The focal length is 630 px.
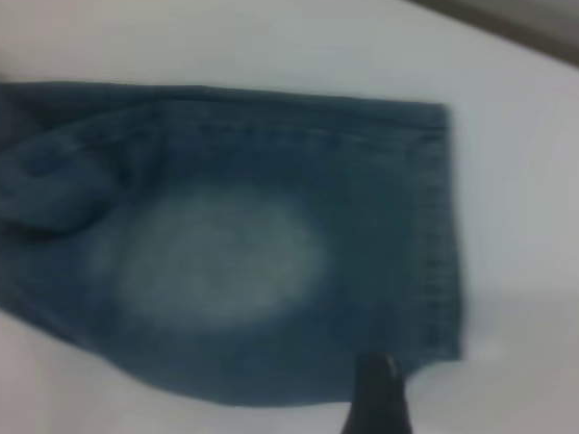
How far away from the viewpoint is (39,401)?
50.9cm

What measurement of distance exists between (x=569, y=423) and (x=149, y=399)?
0.310 m

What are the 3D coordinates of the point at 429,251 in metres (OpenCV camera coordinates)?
(0.106, 0.026, 0.480)

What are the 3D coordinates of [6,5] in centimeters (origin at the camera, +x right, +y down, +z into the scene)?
(-25.4, -19.1, 58.1)

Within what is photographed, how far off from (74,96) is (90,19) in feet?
0.272

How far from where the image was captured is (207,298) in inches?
18.63

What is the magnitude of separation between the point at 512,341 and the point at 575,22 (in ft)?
0.925

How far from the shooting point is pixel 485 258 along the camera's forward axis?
478mm

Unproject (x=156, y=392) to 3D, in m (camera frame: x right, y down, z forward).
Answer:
(-0.104, 0.138, 0.497)

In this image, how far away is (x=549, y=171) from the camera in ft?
1.590

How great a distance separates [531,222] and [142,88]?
1.075ft

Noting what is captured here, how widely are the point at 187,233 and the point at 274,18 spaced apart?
0.656ft

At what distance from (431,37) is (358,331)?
0.246m

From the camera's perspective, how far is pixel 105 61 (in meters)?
0.556

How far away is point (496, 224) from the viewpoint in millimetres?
483

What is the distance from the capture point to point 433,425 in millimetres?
95

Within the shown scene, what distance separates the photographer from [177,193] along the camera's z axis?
1.635ft

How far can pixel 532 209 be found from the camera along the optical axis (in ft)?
1.577
